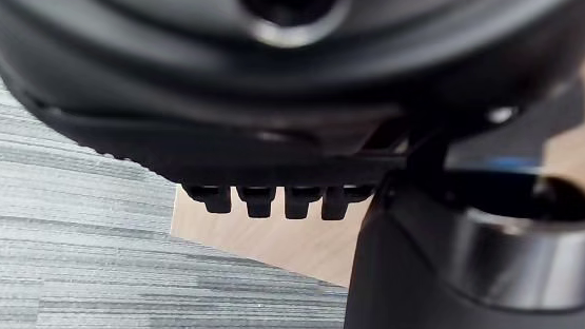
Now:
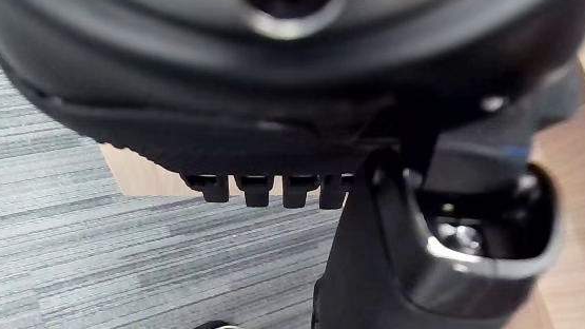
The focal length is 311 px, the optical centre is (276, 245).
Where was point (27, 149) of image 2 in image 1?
[93, 169]
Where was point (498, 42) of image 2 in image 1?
on the gripper
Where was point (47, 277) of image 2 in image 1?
[58, 293]
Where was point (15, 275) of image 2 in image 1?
[26, 280]
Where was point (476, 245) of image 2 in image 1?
moved
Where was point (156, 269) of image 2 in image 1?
[171, 316]
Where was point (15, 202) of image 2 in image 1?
[60, 210]
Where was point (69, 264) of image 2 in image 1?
[86, 285]
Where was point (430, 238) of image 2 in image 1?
moved
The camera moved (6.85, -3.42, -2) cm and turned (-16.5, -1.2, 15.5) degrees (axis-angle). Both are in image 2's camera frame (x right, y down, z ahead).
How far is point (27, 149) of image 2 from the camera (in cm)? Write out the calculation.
Same point in image 1: (93, 169)
Lens distortion: small
With the camera's turn undone = (93, 169) rotated by (16.5, 1.2, -15.5) degrees = (58, 126)
Parallax in x = 58 - 27 = 31 px
Pixels from centre = 58 - 276 = -218 px
Depth = (focal length * move right - pixels from centre * move ahead) / parallax = (311 * 6.85 - (-218) * (-2)) / 31 = (2130.35 - 436) / 31 = 1694.35 / 31 = 54.7 cm
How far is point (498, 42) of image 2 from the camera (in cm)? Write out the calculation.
Same point in image 1: it moves with the camera, so can't triangulate
Estimated depth: about 3.9 cm
